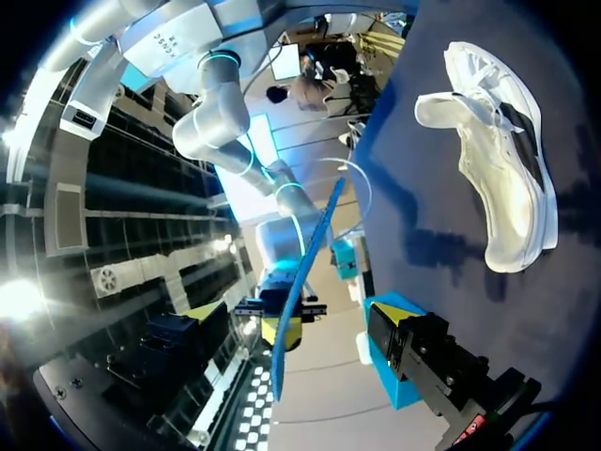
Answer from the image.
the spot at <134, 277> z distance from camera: 3.30 metres
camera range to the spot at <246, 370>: 5.60 metres
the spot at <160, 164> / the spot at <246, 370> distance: 7.22 metres
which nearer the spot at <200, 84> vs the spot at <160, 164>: the spot at <200, 84>
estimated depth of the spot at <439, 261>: 0.39 metres
